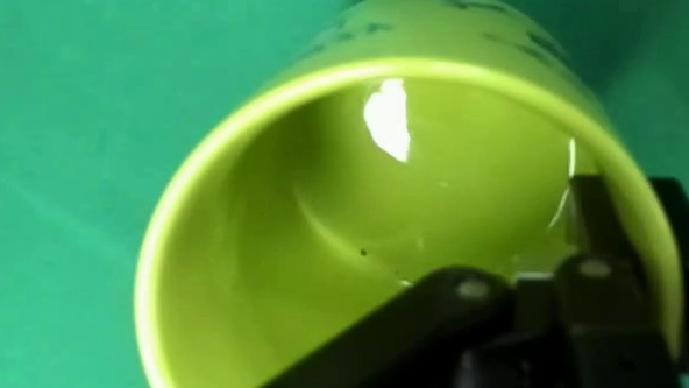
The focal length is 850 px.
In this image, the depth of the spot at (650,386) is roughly 9.1 centimetres.
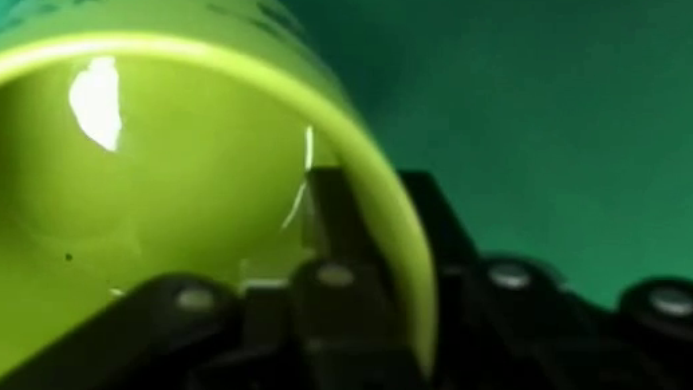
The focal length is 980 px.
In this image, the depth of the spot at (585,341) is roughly 11.3 centimetres.
